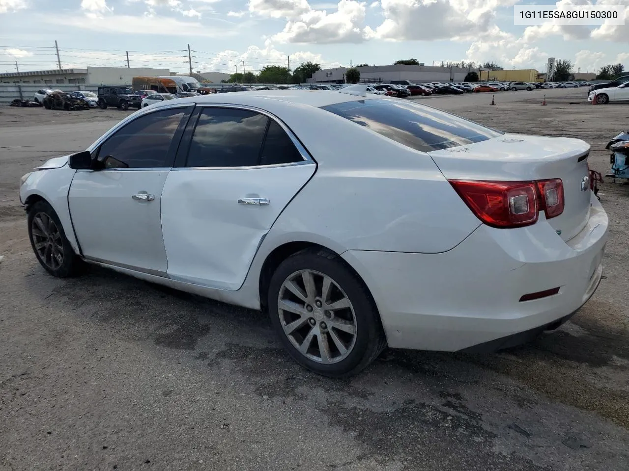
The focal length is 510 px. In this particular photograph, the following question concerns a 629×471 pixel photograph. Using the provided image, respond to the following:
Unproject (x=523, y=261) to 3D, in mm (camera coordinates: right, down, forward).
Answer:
(960, 119, 2338)

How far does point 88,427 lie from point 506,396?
2248 mm

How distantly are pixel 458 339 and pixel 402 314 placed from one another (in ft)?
0.99

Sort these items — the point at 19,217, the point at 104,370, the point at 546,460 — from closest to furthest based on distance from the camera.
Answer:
the point at 546,460 < the point at 104,370 < the point at 19,217

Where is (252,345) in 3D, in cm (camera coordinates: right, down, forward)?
(-42, 75, 349)

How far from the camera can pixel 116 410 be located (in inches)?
110

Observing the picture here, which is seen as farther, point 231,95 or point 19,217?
point 19,217

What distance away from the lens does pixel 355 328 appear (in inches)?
109

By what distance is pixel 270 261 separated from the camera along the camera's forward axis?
3109 mm

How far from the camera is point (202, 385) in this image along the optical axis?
3.00 meters

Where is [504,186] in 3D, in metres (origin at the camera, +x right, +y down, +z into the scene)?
(0.90, -0.23, 2.39)

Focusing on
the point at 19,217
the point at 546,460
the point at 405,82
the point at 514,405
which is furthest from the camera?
the point at 405,82

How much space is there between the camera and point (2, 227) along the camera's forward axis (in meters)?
6.73

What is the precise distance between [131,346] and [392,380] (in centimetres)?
179

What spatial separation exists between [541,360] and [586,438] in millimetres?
742

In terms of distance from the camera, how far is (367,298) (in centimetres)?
271

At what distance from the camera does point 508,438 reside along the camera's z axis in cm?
245

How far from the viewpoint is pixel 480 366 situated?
10.2 feet

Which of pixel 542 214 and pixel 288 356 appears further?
pixel 288 356

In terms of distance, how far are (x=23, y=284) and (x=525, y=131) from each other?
16007 mm

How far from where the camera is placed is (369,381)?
9.82 feet

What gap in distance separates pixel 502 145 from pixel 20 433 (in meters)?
3.05

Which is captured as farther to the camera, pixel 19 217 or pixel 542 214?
pixel 19 217
